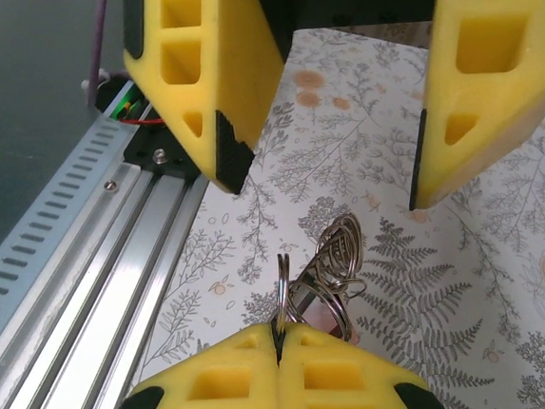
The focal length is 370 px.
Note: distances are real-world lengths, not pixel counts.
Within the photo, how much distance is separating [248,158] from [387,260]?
235mm

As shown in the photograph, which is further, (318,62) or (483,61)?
(318,62)

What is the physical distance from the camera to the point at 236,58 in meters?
0.091

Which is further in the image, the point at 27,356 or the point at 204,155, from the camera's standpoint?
the point at 27,356

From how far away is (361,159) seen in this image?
0.378 metres

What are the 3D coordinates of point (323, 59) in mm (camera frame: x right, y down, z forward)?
(68, -192, 489)

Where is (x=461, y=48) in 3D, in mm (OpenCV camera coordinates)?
(36, -30, 70)

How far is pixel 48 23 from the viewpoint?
467 millimetres

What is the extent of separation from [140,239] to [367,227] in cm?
19.1

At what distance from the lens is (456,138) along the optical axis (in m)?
0.070

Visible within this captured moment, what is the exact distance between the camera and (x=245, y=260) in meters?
0.292

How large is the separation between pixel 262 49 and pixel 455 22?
0.191ft

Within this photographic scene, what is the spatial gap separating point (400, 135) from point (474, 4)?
0.363 metres

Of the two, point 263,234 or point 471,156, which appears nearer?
point 471,156

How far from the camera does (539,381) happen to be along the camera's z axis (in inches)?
10.19

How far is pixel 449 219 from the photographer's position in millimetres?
342

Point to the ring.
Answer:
(282, 292)

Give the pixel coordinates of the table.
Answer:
(460, 298)

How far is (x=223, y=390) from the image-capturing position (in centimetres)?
7.4
